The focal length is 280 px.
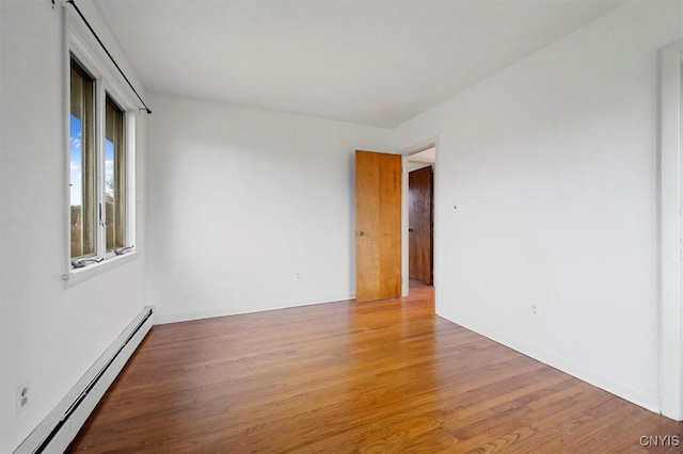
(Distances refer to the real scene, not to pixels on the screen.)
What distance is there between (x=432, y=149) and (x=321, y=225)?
2.55 metres

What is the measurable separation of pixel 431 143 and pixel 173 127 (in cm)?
305

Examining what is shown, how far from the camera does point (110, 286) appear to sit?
6.85ft

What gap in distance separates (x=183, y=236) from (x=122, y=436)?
2139mm

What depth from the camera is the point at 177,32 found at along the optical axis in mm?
2113

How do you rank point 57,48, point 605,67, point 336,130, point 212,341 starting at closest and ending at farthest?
1. point 57,48
2. point 605,67
3. point 212,341
4. point 336,130

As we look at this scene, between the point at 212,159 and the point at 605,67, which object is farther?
the point at 212,159

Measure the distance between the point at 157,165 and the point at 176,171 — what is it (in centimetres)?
19

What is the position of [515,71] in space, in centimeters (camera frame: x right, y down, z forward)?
(153, -137, 248)

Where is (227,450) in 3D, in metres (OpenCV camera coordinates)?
(-0.55, 1.09, 1.38)

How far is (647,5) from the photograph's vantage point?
5.56 feet

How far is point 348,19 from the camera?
1.97 m

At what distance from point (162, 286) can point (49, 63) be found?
2379 mm

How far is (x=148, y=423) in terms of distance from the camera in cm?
157

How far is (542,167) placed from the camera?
2277 mm

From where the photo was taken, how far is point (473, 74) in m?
2.69

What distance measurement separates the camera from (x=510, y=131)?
8.30 feet

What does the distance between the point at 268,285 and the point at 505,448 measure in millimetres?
2867

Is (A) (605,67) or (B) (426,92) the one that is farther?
(B) (426,92)

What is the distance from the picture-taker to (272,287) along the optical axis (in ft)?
12.0

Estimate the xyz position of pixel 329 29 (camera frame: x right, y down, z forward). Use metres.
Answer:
(-0.09, -1.45, 2.07)

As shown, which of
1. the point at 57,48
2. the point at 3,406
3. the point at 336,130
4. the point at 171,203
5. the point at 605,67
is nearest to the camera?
the point at 3,406

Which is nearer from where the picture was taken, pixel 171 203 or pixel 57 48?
pixel 57 48
